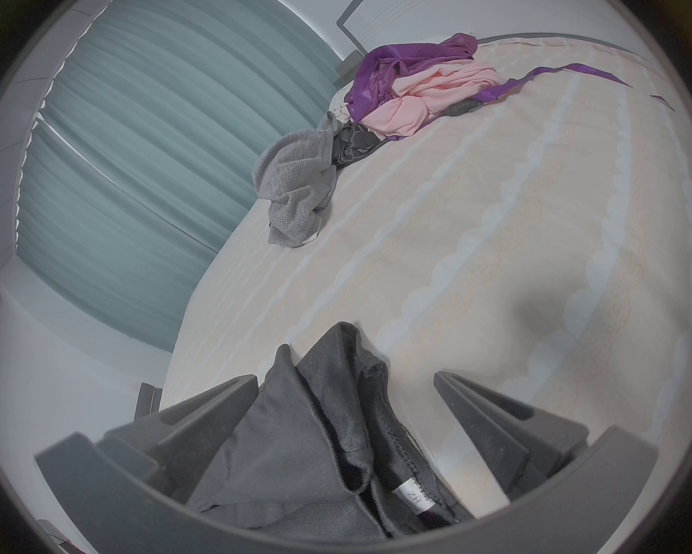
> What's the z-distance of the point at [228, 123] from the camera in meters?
0.95
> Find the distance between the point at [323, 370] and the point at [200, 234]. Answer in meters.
1.66
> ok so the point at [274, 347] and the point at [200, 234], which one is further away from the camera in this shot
point at [200, 234]
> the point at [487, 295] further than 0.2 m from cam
no
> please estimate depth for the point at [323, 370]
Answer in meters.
0.12
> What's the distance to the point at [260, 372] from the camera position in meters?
0.20
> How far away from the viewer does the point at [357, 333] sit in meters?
0.14
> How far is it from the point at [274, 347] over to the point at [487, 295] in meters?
0.20
